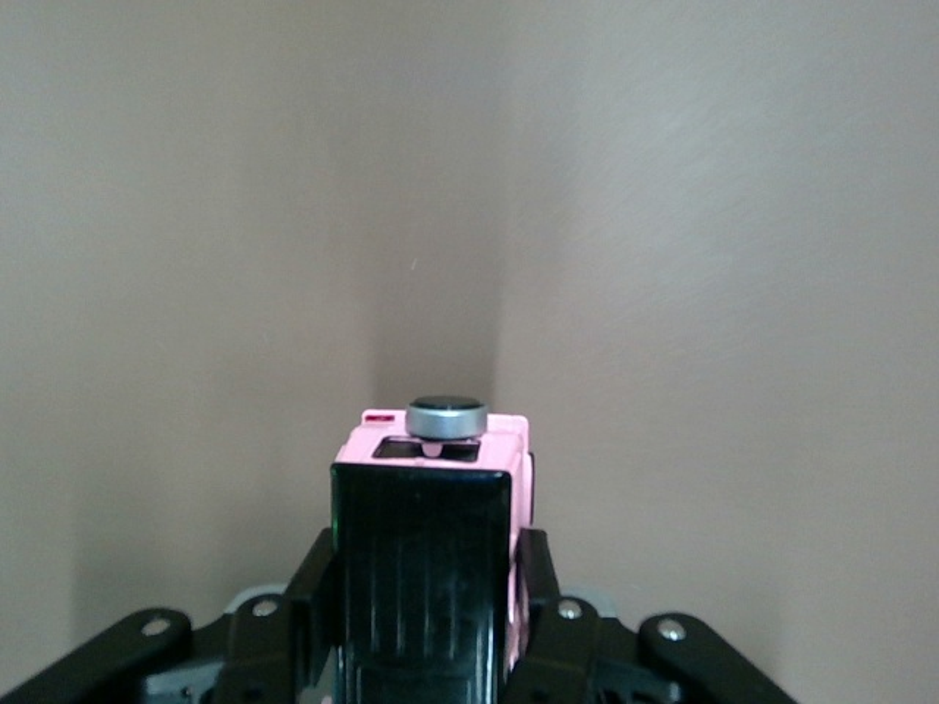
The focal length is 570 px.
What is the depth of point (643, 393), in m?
0.248
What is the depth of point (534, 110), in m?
0.246
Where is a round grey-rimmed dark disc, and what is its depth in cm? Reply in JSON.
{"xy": [435, 417], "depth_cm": 15.1}
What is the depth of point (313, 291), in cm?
26.1
